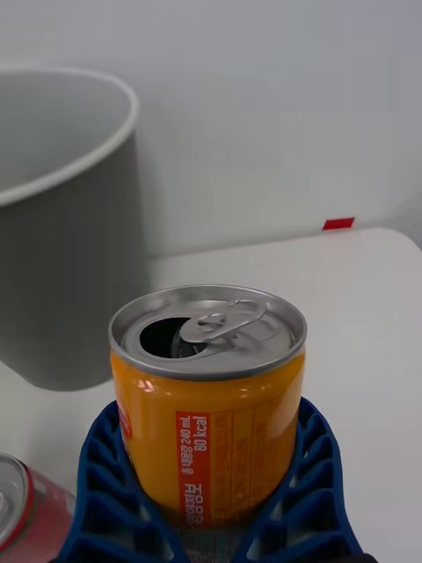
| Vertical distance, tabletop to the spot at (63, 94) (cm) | 22 |
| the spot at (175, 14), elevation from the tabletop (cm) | 27 |
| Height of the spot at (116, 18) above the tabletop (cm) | 27 |
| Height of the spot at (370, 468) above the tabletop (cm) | 0 |
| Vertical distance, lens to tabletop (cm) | 32 |
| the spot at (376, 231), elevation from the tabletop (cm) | 0 |
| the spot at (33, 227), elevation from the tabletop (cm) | 21 |
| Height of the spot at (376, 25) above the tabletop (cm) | 25 |
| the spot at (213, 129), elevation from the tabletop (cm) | 17 |
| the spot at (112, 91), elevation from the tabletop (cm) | 23 |
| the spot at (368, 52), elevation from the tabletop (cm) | 23 |
